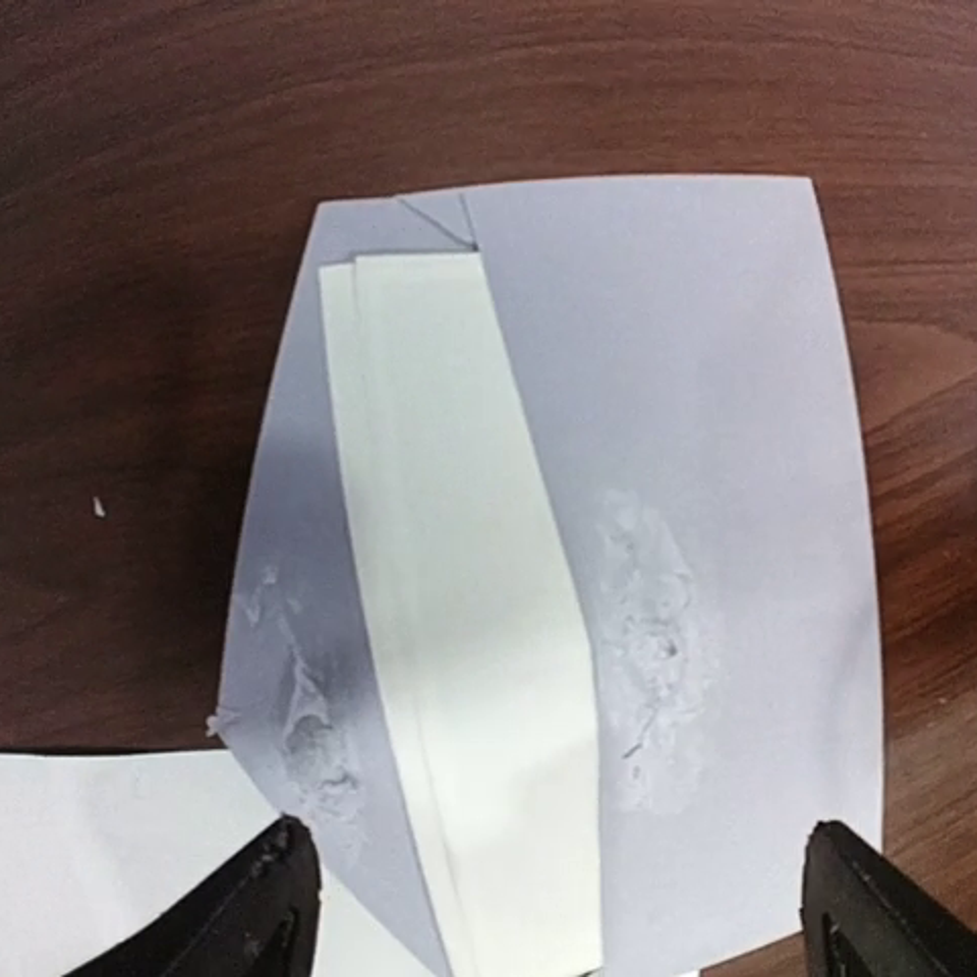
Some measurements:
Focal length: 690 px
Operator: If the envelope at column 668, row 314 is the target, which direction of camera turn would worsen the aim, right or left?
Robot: Left.
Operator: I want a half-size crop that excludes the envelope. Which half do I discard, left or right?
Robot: Right.
